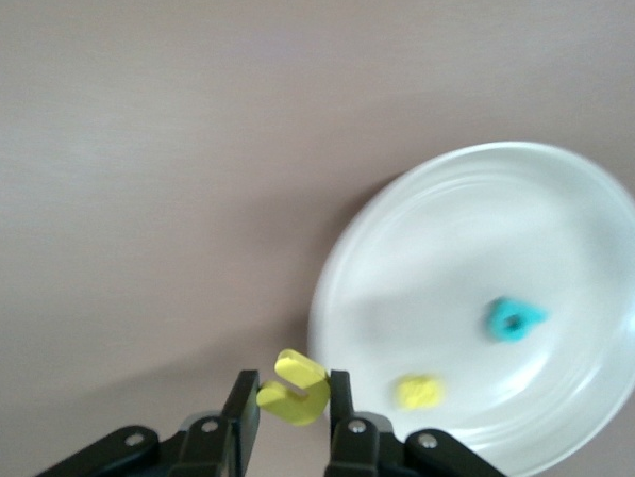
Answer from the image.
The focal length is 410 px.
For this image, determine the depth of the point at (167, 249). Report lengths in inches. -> 8.7 in
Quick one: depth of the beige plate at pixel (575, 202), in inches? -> 9.0 in
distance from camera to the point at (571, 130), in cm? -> 23.6 cm
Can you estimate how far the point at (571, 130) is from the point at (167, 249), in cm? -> 23.8 cm
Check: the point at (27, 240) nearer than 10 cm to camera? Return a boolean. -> False
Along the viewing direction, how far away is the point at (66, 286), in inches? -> 8.6 in
